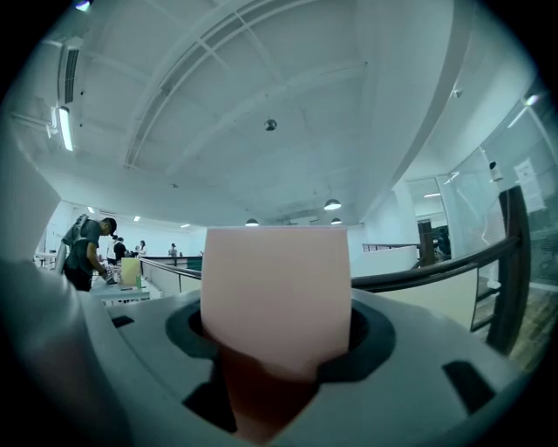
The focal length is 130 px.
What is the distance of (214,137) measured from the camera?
2421mm

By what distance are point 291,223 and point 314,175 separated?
3.391m

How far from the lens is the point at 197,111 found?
5.716 feet

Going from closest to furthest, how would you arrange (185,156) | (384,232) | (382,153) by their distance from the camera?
(382,153), (185,156), (384,232)

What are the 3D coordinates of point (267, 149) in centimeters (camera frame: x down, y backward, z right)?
(-175.1, -299.0, -30.7)

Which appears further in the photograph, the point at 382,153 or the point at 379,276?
the point at 382,153

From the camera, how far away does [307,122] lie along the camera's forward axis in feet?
7.472

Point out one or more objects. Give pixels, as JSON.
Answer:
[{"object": "pink folder", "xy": [275, 298]}]

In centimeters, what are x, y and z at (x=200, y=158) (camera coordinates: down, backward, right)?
(-164.7, -296.2, -209.2)

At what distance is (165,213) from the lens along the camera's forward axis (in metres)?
3.728

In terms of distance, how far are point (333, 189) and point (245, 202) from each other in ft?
12.165

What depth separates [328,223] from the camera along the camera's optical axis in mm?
6387

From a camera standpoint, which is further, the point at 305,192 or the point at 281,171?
the point at 305,192

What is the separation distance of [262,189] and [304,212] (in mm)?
2869

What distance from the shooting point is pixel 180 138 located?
221.3cm

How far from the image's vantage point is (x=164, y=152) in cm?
243.6

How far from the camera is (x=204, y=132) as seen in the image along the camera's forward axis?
2.240 m

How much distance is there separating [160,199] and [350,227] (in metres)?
8.160
